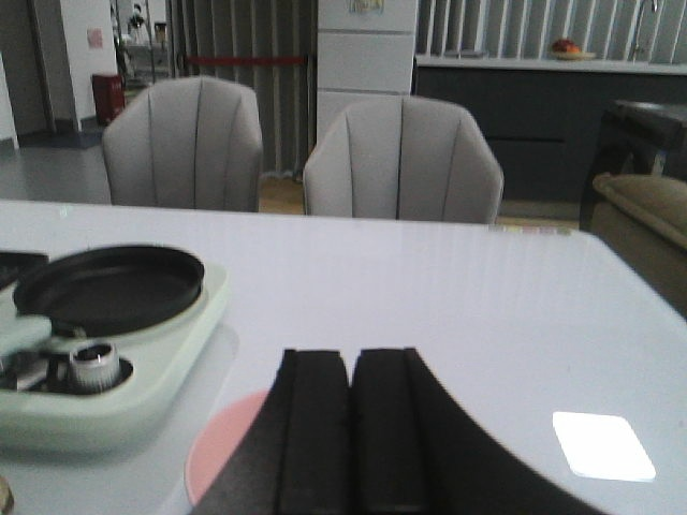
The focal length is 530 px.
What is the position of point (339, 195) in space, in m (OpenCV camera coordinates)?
(-0.001, -0.125, 1.338)

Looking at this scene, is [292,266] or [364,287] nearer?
[364,287]

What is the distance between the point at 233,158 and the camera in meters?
1.603

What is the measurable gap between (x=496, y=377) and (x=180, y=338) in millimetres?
300

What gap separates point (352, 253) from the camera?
0.805 meters

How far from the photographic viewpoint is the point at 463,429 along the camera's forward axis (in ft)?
0.274

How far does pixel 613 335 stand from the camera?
0.603 m

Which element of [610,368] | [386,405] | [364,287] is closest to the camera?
[386,405]

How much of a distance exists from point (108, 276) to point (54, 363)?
0.565 ft

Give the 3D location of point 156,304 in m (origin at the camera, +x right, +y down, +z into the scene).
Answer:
(-0.178, 0.057, 0.515)

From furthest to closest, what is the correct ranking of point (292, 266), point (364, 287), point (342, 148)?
point (342, 148), point (292, 266), point (364, 287)

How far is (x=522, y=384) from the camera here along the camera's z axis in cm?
50.8

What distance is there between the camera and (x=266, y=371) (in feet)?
1.690

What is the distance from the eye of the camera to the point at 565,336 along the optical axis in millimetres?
598

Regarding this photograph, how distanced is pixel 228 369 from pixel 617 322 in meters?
0.453

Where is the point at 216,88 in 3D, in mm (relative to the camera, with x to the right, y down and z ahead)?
(-383, -484, 1642)

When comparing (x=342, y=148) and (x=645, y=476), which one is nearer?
(x=645, y=476)

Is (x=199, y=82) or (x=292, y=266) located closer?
(x=292, y=266)

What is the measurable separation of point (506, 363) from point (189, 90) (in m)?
1.415

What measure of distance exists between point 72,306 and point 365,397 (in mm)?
488

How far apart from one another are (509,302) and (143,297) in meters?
0.434

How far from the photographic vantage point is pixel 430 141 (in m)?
1.355

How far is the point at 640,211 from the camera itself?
148.4 centimetres
